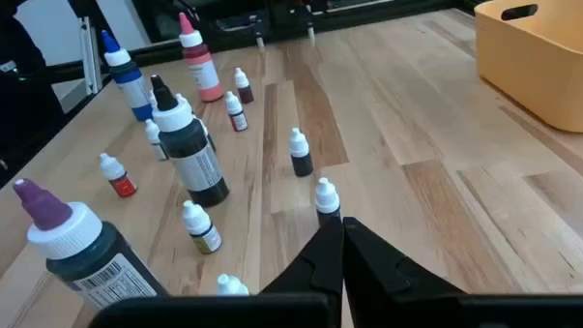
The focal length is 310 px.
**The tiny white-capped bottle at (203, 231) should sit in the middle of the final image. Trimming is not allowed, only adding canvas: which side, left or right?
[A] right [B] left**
[B] left

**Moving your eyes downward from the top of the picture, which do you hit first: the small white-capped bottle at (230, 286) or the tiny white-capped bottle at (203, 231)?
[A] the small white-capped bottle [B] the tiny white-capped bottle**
[B] the tiny white-capped bottle

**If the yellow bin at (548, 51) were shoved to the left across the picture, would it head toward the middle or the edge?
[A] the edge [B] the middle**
[B] the middle

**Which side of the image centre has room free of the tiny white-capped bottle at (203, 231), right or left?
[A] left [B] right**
[B] right

